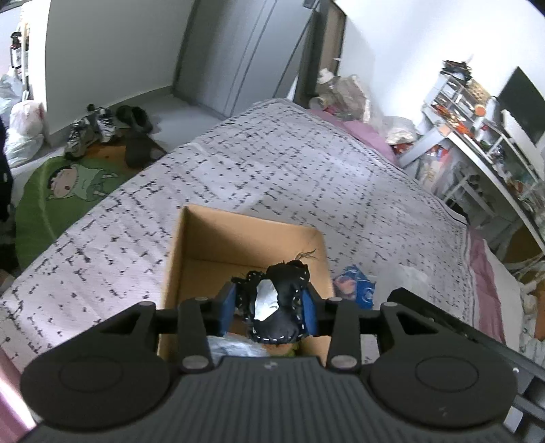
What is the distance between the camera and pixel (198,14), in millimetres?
1046 mm
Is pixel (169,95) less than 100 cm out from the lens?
no
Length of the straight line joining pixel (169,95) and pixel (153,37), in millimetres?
468 mm
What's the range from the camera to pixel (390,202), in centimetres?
55.6 cm
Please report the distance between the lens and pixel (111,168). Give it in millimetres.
883 mm
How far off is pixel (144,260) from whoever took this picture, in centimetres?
27.5 cm
